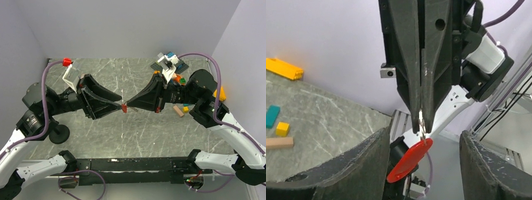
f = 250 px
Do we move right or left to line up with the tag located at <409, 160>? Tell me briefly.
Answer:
Left, I think.
